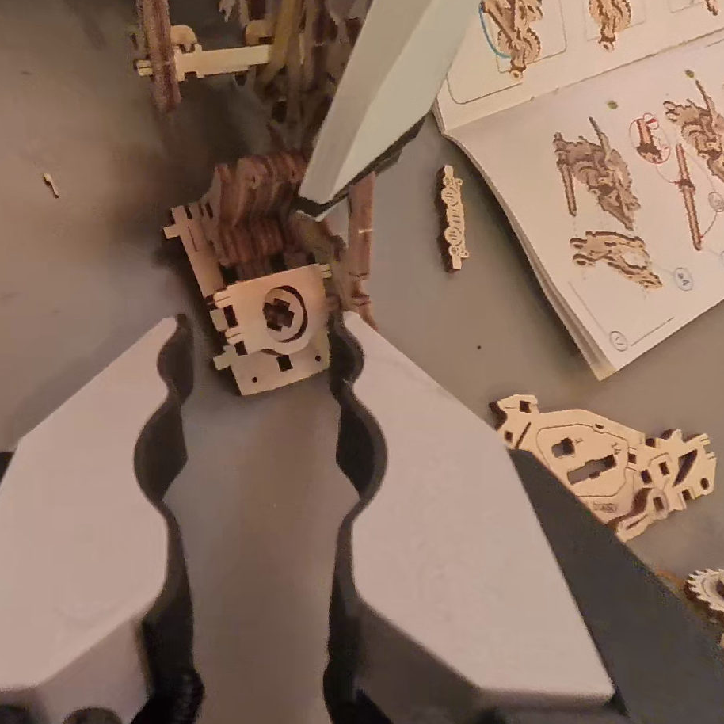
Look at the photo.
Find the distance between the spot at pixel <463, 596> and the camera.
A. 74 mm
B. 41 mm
A.
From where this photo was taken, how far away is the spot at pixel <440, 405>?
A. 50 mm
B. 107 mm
B.
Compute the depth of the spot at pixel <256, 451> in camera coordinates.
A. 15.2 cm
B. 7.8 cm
A.
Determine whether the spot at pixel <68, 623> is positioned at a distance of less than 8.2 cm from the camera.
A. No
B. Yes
B.
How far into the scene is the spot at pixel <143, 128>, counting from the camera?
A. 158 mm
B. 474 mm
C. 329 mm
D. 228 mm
A.
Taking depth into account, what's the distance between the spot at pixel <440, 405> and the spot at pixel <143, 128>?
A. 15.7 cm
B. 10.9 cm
B.
